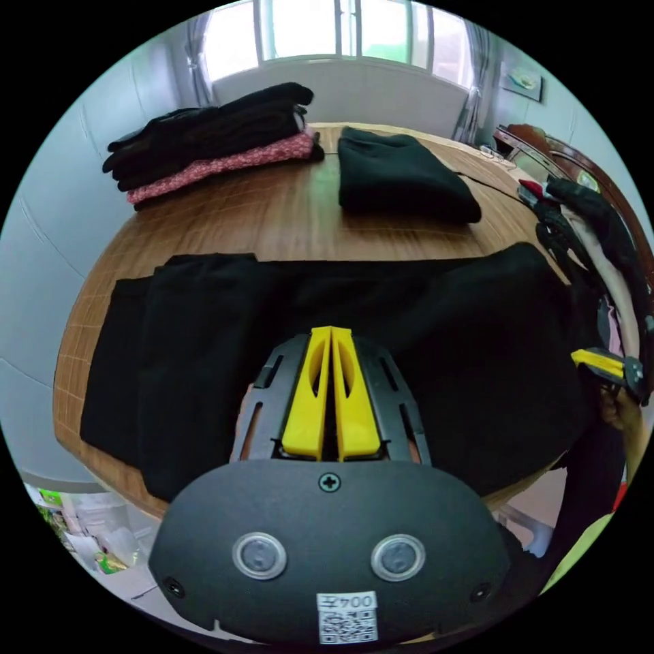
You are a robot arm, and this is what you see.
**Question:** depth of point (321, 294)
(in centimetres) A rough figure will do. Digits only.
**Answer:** 20

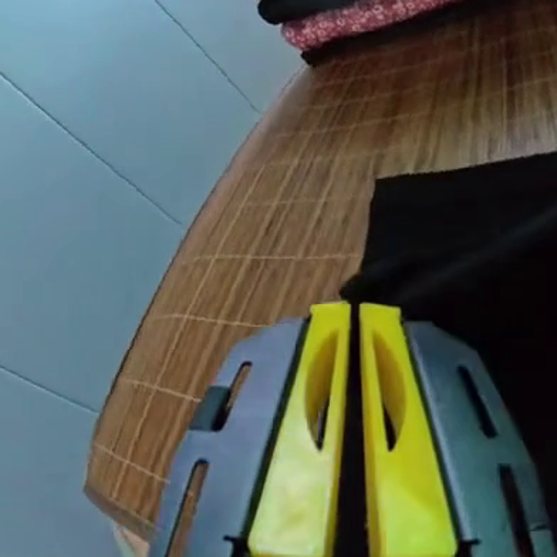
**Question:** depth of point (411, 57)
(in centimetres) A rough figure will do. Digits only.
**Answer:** 47

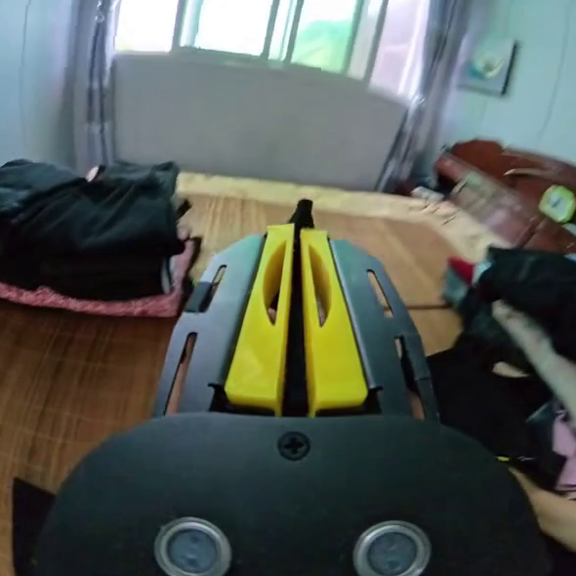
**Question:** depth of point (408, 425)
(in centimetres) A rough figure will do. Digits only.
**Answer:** 6

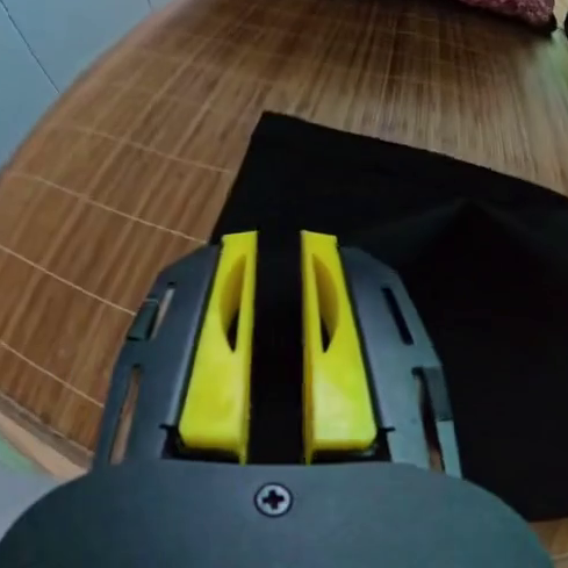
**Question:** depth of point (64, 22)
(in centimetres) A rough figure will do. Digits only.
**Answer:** 69

